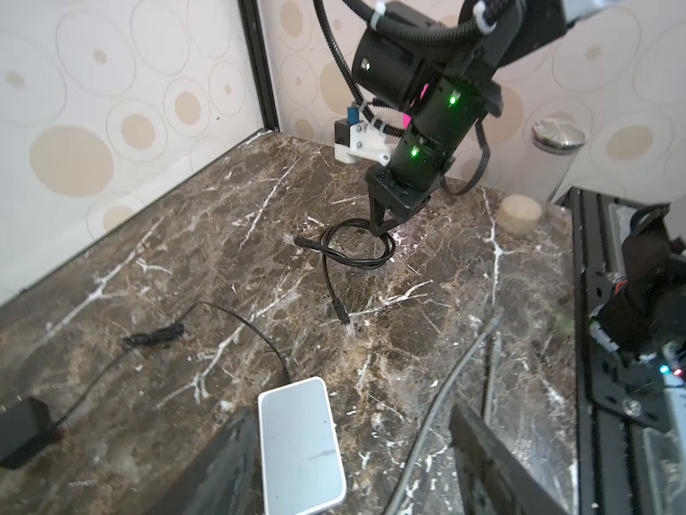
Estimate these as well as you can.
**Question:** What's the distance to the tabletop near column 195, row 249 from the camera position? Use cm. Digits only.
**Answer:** 47.3

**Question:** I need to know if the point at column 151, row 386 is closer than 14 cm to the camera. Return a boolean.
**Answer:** False

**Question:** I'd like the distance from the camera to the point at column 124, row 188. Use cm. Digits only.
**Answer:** 54.7

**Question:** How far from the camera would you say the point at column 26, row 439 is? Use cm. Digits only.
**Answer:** 28.3

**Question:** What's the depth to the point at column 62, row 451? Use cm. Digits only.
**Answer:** 29.8

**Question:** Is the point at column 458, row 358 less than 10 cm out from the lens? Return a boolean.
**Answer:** False

